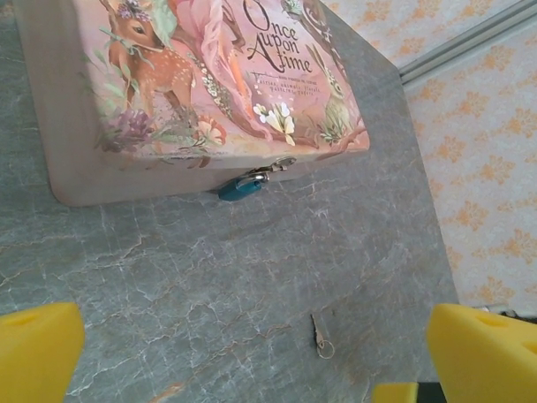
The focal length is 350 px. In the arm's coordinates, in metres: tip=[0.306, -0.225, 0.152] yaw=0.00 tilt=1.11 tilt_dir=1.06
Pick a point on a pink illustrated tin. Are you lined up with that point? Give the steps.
Pink illustrated tin: pixel (210, 76)
Spot straight below the gripper: (74, 337)
Gap right in the image ≈ 0.017 m
Gap up in the image ≈ 0.133 m
Image right, in the arm's axes = (cos(yaw), sin(yaw)) = (cos(0.00), sin(0.00)) = (1.000, 0.000)
Image up, in the arm's axes = (-sin(yaw), cos(yaw)) = (0.000, 1.000)
Move = gap right × image right + gap up × image up = 0.017 × (1.000, 0.000) + 0.133 × (0.000, 1.000) = (0.017, 0.133) m
Target = tip + move = (0.306, -0.225) + (0.017, 0.133) = (0.323, -0.092) m
Distance to move = √(0.017² + 0.133²) = 0.134 m
Lined up (within 0.02 m)? 0.134 ≥ 0.02, so no
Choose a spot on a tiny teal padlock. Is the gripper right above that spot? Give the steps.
Tiny teal padlock: pixel (241, 187)
Spot straight below the gripper: (74, 337)
Gap right in the image ≈ 0.081 m
Gap up in the image ≈ 0.100 m
Image right, in the arm's axes = (cos(yaw), sin(yaw)) = (cos(0.00), sin(0.00)) = (1.000, 0.000)
Image up, in the arm's axes = (-sin(yaw), cos(yaw)) = (0.000, 1.000)
Move = gap right × image right + gap up × image up = 0.081 × (1.000, 0.000) + 0.100 × (0.000, 1.000) = (0.081, 0.100) m
Target = tip + move = (0.306, -0.225) + (0.081, 0.100) = (0.387, -0.125) m
Distance to move = √(0.081² + 0.100²) = 0.129 m
Lined up (within 0.02 m)? 0.129 ≥ 0.02, so no
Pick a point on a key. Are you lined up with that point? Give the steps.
Key: pixel (319, 331)
Spot straight below the gripper: (74, 337)
Gap right in the image ≈ 0.213 m
Gap up in the image ≈ 0.011 m
Image right, in the arm's axes = (cos(yaw), sin(yaw)) = (cos(0.00), sin(0.00)) = (1.000, 0.000)
Image up, in the arm's axes = (-sin(yaw), cos(yaw)) = (0.000, 1.000)
Move = gap right × image right + gap up × image up = 0.213 × (1.000, 0.000) + 0.011 × (0.000, 1.000) = (0.213, 0.011) m
Target = tip + move = (0.306, -0.225) + (0.213, 0.011) = (0.519, -0.214) m
Distance to move = √(0.213² + 0.011²) = 0.213 m
Lined up (within 0.02 m)? 0.213 ≥ 0.02, so no
